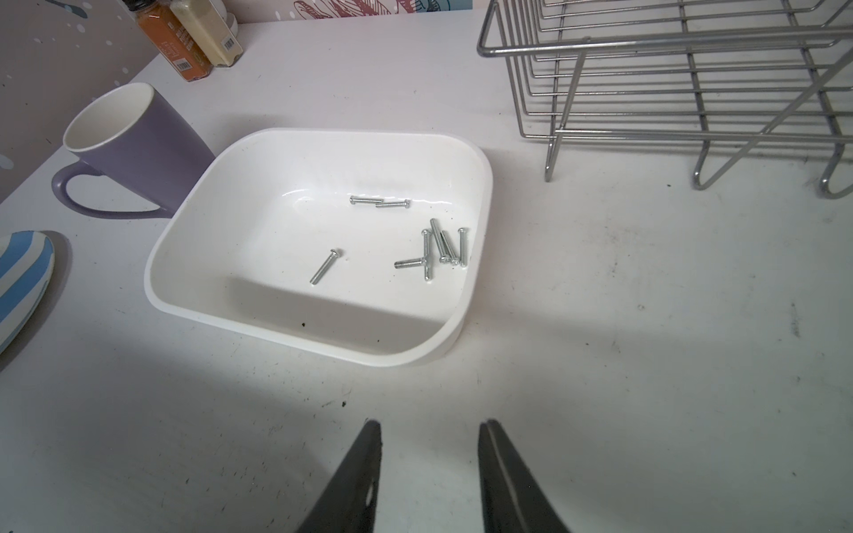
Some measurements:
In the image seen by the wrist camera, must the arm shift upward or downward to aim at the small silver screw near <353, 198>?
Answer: up
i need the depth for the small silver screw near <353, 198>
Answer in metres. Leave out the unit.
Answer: 0.293
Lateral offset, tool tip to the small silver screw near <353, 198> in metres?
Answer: left by 0.074
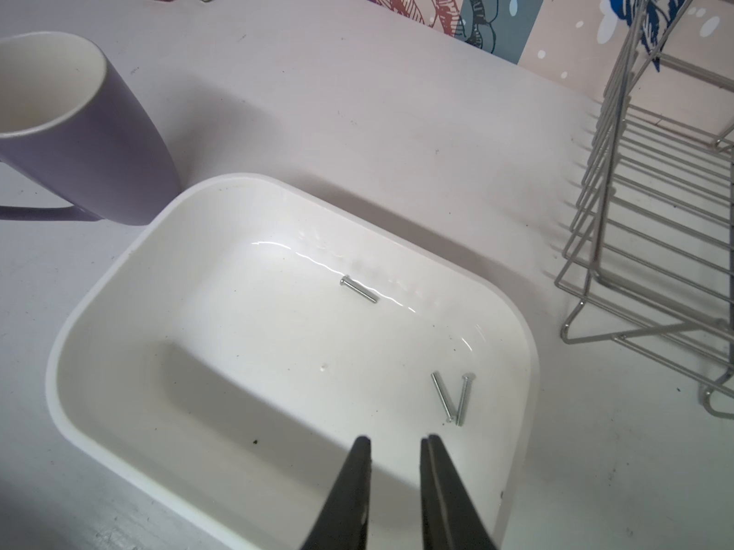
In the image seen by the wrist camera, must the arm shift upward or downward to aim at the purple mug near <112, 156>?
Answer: up
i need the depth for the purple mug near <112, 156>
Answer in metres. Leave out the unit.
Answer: 0.191
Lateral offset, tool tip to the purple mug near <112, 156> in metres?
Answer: left by 0.176
